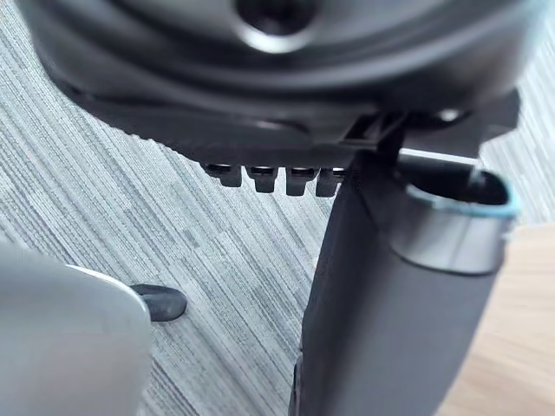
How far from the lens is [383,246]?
45 mm

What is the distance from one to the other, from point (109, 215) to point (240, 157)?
55.0cm

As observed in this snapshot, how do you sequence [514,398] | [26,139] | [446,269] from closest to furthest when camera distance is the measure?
1. [446,269]
2. [514,398]
3. [26,139]

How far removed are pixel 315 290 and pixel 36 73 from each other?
72.6 cm

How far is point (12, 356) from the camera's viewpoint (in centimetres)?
5.7

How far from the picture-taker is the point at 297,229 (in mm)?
664

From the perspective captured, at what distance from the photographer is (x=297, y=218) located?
0.667 meters

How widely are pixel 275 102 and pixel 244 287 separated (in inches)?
23.20

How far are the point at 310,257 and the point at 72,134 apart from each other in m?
0.576

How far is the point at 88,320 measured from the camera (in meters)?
0.078

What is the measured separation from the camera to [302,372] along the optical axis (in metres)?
0.068

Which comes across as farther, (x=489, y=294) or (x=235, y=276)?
(x=235, y=276)

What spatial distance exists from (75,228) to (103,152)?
16.0 centimetres

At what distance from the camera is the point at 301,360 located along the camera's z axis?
0.075 m

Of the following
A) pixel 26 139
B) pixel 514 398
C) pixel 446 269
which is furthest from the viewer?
pixel 26 139

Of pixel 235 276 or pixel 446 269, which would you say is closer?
pixel 446 269

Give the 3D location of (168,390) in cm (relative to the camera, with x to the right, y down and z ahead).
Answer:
(-24.1, 33.8, 51.7)

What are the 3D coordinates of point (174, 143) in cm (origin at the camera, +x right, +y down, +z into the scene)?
(-2.8, -1.9, 6.3)

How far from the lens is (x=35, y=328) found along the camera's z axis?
6.2 centimetres

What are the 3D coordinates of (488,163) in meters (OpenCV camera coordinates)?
(0.778, -0.228, 1.003)

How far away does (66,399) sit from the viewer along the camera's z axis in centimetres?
7.1

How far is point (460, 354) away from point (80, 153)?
65.8cm

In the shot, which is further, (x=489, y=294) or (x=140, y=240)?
(x=140, y=240)
